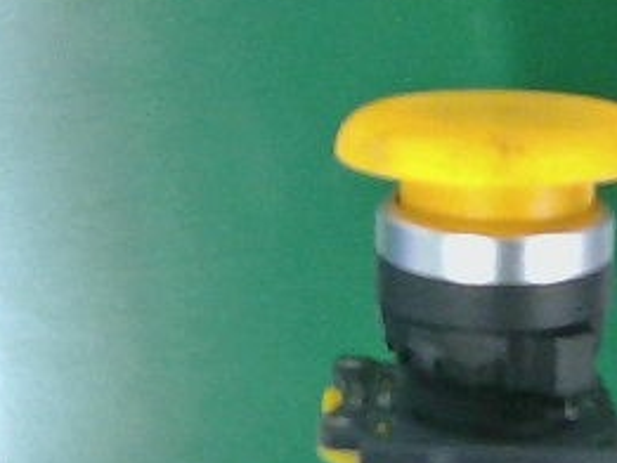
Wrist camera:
* **greater camera distance (the point at (509,362), the point at (190,225)):** the point at (190,225)
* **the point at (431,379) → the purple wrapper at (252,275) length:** not in frame
* **farthest of the point at (563,327) and the point at (440,27):** the point at (440,27)
* **yellow button visible:** 1
